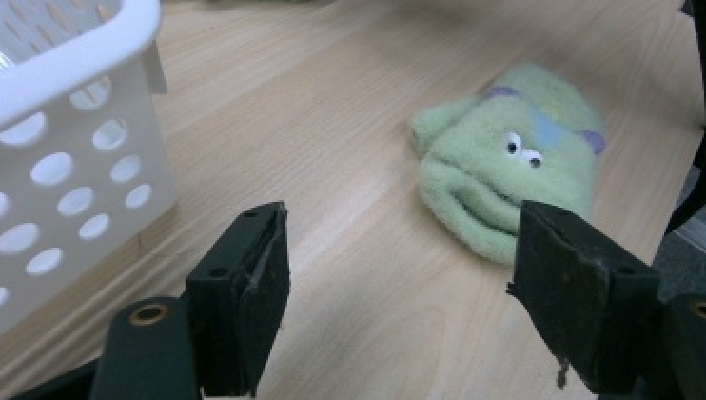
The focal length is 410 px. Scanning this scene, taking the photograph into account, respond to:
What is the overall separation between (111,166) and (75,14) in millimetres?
43

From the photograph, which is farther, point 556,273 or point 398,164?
point 398,164

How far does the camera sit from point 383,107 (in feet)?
0.670

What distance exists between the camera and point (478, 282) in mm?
162

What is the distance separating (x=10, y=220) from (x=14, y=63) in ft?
0.382

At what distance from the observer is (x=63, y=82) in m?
0.077

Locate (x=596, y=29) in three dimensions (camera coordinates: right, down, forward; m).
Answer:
(0.171, -0.119, 0.280)

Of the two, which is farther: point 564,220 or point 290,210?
point 290,210

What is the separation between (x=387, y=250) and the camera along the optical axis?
0.533 ft

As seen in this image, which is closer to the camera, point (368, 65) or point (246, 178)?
point (246, 178)

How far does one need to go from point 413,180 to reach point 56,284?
13.4 centimetres

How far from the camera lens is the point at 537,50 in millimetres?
254

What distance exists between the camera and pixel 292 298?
0.147 meters

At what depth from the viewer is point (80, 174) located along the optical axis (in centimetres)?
10.7

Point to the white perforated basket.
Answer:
[35,115]

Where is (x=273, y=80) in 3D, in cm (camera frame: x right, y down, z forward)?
(-3.8, -5.7, 20.2)

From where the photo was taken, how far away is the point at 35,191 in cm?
9.9

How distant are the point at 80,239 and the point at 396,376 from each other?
107mm
